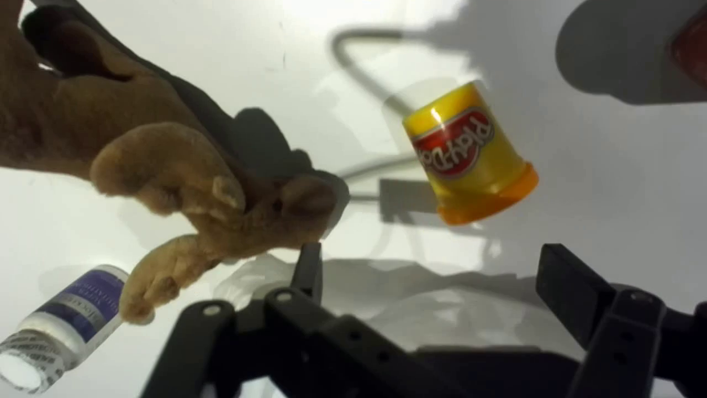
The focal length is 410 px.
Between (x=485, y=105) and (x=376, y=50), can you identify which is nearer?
(x=485, y=105)

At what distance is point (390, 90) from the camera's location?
21.4 cm

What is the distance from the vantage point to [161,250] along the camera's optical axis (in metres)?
0.228

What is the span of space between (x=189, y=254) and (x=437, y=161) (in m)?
0.138

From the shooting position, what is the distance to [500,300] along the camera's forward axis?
0.256 metres

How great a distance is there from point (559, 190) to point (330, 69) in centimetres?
14.0

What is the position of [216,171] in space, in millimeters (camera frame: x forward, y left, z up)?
(181, 62, 14)

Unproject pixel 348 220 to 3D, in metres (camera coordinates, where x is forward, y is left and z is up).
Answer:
(0.254, 0.005, -0.012)

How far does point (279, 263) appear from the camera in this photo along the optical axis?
0.279 m

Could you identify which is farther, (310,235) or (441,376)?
(310,235)

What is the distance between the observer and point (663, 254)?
0.739 feet

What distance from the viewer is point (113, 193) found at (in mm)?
165

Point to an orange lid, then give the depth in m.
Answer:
[492, 200], 0.183 m

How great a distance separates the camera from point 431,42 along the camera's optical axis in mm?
200

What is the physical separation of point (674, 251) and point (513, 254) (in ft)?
0.274

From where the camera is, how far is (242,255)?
215 mm

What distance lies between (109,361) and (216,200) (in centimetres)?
28.2

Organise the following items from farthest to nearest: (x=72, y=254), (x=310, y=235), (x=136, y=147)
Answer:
(x=72, y=254), (x=310, y=235), (x=136, y=147)
